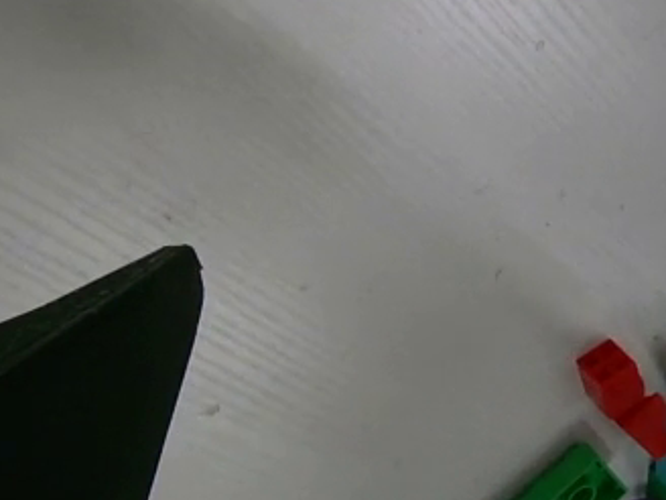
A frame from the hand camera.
How far back from the lens is the spot at x=303, y=21? [centimeters]
=> 19.2 cm.
Figure out whether the spot at x=604, y=346 or the spot at x=321, y=287 is nearer the camera.
=> The spot at x=321, y=287.
Estimate how far from the lens the spot at x=151, y=220 is. [centimeters]
=> 20.6 cm.
Say the depth of the spot at x=126, y=224. [centimeters]
=> 20.5 cm.
what is distance of the spot at x=321, y=494 to the camera
[centimeters]
=> 27.1 cm.
How far does the camera sit from the spot at x=82, y=196? [centimeters]
=> 19.8 cm.
Estimate the true distance between the spot at x=321, y=494 and the spot at x=151, y=220. [centimeters]
=> 11.6 cm.
Give the 3D distance separating the spot at x=303, y=21 and the spot at x=604, y=346. [centimeters]
=> 16.4 cm.
